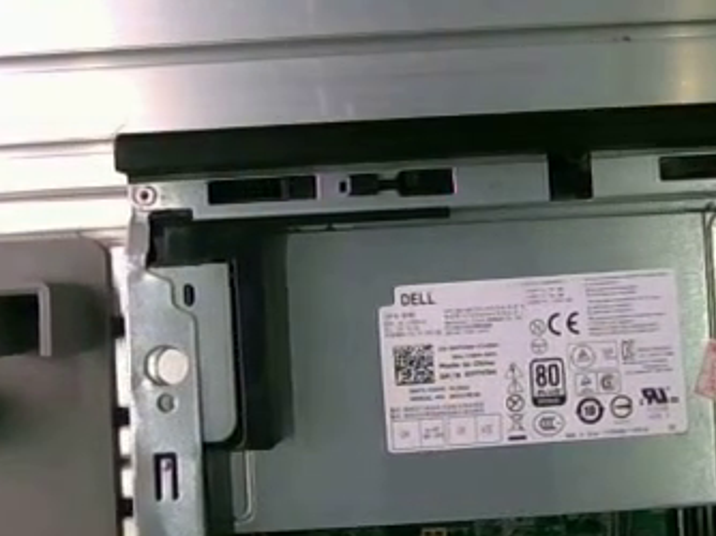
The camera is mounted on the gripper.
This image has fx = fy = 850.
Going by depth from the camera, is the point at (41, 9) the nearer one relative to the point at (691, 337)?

No.

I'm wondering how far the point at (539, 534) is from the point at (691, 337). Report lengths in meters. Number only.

0.166

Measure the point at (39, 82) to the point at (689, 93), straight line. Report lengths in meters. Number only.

0.291

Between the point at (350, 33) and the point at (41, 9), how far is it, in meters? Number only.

0.139

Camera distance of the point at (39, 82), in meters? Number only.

0.384

